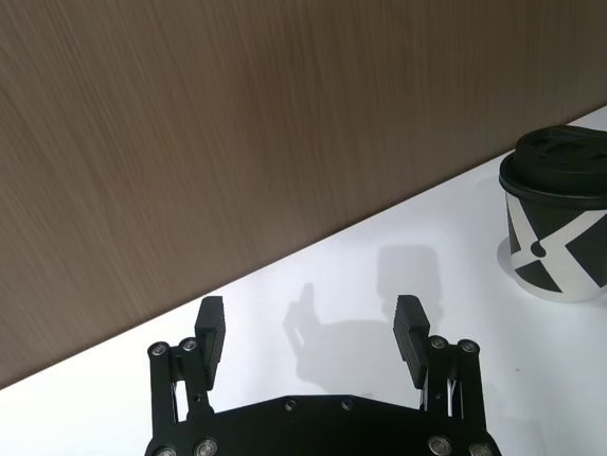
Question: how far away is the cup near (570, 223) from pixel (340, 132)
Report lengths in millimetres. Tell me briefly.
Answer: Measured point to point, pixel (340, 132) and the cup near (570, 223) are 212 mm apart.

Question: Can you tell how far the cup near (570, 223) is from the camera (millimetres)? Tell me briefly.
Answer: The distance from the camera to the cup near (570, 223) is 262 mm.

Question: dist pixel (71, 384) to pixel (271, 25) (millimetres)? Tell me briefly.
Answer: In the real scene, pixel (71, 384) and pixel (271, 25) are separated by 325 mm, point to point.

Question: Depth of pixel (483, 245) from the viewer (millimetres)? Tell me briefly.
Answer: The z-distance from the camera to pixel (483, 245) is 374 mm.

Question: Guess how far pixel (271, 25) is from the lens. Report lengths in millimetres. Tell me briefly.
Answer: From the lens, pixel (271, 25) is about 331 mm away.

